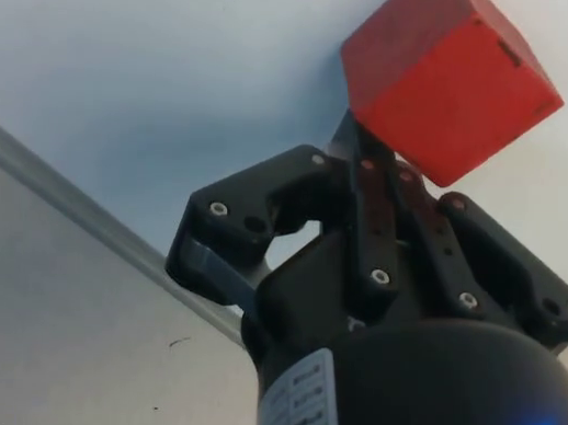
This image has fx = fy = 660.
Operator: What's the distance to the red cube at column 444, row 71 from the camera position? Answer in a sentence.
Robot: It's roughly 20.9 cm from the lens.
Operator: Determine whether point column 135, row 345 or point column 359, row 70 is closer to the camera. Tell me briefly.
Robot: Closer: point column 359, row 70
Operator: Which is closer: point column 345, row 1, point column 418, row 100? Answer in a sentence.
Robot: It's point column 418, row 100.
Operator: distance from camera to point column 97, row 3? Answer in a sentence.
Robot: It's 25.1 cm away.
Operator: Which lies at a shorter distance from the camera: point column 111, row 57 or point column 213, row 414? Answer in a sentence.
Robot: The closer one is point column 111, row 57.
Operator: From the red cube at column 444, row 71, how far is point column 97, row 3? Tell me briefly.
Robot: Looks like 13.0 cm.
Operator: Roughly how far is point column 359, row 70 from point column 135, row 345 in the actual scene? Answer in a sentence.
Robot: That's roughly 24.4 cm.
